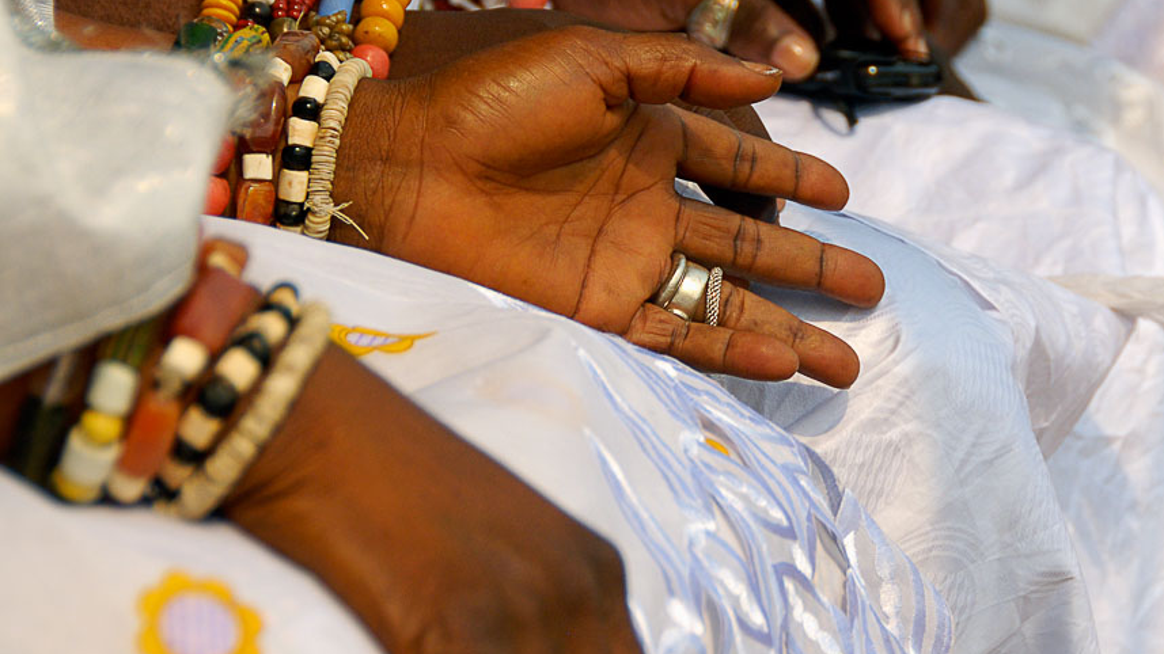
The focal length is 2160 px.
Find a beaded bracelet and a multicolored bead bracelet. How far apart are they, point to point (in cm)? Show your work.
Beaded bracelet: pixel (181, 364), depth ≈ 62.6 cm
Multicolored bead bracelet: pixel (179, 392), depth ≈ 62.7 cm
Difference across the image ≈ 0.9 cm
Depth difference = 62.7 - 62.6 = 0.1 cm
Total distance = sqrt(difference across the image^2 + depth difference^2) = sqrt(0.9^2 + 0.1^2) = 0.9 cm
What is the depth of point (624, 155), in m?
0.776
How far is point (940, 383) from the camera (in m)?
0.788
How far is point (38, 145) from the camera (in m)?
0.613
